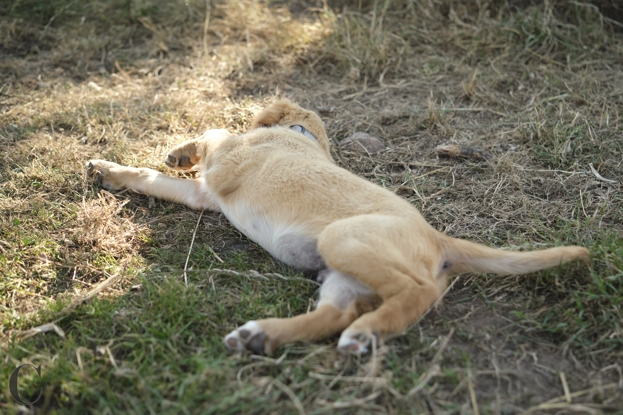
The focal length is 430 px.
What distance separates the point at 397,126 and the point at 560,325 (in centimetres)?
277

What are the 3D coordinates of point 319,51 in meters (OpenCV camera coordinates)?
(0.11, -2.06, 5.62)

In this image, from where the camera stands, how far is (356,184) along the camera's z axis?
2812 mm

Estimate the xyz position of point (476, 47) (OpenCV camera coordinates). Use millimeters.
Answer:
(2141, -2076, 5551)

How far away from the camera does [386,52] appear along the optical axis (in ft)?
17.7

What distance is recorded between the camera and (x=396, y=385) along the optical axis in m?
1.99

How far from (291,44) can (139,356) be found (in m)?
4.67

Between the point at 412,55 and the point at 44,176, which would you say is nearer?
the point at 44,176

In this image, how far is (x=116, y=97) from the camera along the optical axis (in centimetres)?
491

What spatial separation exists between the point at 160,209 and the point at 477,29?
474cm

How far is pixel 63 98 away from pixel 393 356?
4553mm

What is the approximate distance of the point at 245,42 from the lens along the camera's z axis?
602cm

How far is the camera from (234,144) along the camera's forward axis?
11.4ft

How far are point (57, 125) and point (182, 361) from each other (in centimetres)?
341

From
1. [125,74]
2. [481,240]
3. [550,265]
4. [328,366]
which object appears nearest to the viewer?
[328,366]

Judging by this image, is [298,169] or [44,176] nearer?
[298,169]

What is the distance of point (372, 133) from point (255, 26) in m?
2.81

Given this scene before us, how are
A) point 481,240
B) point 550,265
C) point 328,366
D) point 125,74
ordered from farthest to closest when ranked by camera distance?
point 125,74 → point 481,240 → point 550,265 → point 328,366

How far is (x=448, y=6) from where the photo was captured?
20.1 ft

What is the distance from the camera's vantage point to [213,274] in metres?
2.77

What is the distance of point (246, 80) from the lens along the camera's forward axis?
204 inches

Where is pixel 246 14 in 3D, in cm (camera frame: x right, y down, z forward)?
(-96, -283, 626)

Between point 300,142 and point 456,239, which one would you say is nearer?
point 456,239
